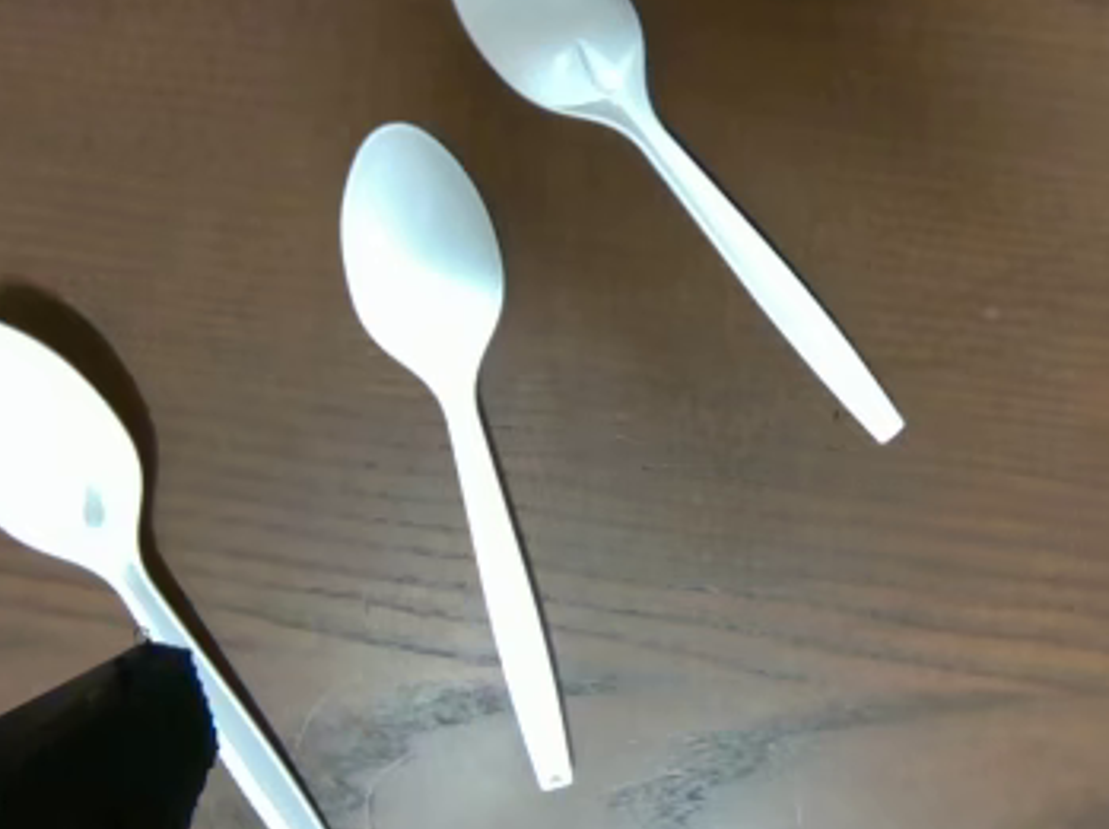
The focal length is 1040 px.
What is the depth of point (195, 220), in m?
0.249
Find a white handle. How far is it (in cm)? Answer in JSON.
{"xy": [494, 541], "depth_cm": 25.6}
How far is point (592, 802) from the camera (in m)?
0.259
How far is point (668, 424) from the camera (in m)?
0.259
